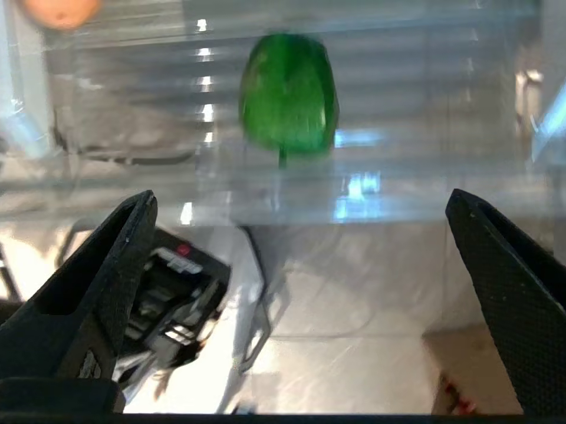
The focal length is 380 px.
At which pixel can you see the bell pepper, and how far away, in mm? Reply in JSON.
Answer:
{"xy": [288, 108], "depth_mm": 257}

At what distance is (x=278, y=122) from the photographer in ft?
0.855

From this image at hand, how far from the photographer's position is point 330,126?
0.860 feet

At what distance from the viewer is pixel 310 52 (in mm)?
259

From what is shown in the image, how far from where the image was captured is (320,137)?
263 millimetres

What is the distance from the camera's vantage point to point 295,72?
255 millimetres

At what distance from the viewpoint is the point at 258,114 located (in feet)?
0.865

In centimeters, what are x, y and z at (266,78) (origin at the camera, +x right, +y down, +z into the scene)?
(-1.2, -9.1, 25.9)

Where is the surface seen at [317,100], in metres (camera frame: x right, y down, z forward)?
(0.023, -0.074, 0.255)

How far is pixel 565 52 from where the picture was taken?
0.303 meters

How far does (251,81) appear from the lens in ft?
0.869
